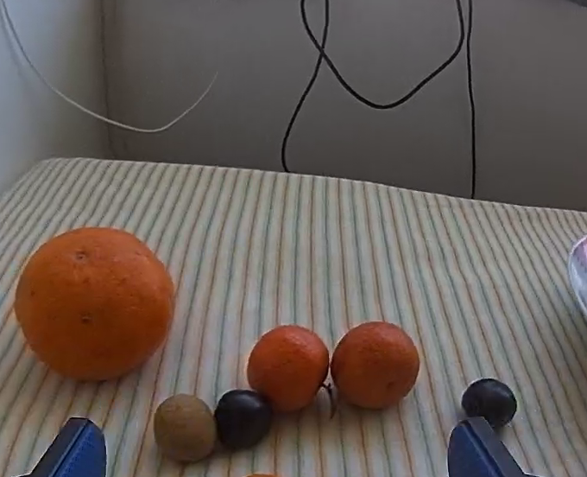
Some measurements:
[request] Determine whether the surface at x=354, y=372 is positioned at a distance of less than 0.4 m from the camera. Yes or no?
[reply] yes
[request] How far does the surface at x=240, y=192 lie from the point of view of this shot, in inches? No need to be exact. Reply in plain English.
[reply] Measured from the camera, the surface at x=240, y=192 is 14 in away.
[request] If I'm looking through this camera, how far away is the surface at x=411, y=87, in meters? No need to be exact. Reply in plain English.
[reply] The distance from the camera to the surface at x=411, y=87 is 0.53 m.
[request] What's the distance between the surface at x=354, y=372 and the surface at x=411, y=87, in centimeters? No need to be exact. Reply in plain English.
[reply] The distance from the surface at x=354, y=372 to the surface at x=411, y=87 is 40 cm.
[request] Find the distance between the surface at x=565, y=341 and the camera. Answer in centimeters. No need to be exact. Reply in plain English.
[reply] The surface at x=565, y=341 has a depth from the camera of 27 cm.
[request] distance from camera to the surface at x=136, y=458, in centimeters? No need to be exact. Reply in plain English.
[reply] The camera is separated from the surface at x=136, y=458 by 19 cm.
